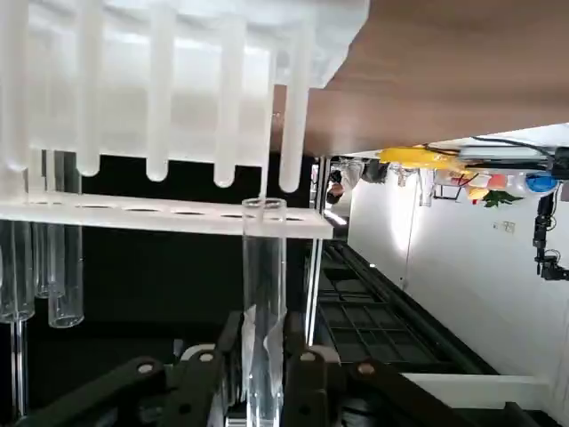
### Judging from the image, how far is the spot at pixel (117,340) from the spot at pixel (204,285)?
A) 3.3 metres B) 0.4 metres C) 0.8 metres D) 1.7 metres
B)

### Pick the nearer of the spot at pixel (145,251) and the spot at pixel (321,230).
A) the spot at pixel (321,230) B) the spot at pixel (145,251)
A)

### How far into the scene is the spot at pixel (204,285), counting from the camera?
A) 0.8 metres B) 1.4 metres
B)

### What's the depth to the spot at pixel (117,340)?
A) 0.7 metres B) 1.4 metres C) 2.9 metres
B)

